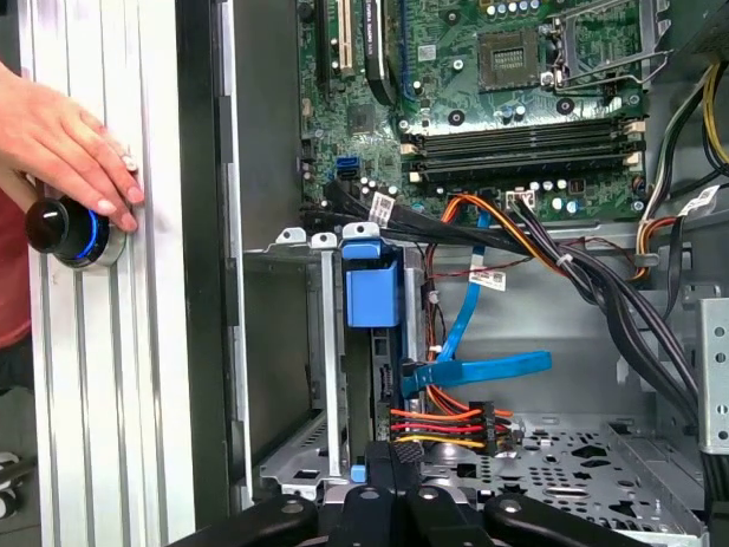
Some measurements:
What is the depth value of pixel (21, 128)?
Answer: 14.7 inches.
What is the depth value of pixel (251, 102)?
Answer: 11.0 inches.
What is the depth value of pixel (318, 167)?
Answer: 14.4 inches.
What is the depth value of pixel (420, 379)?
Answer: 7.0 inches.
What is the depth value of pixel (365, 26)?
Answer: 11.4 inches.
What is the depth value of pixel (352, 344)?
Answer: 8.7 inches.
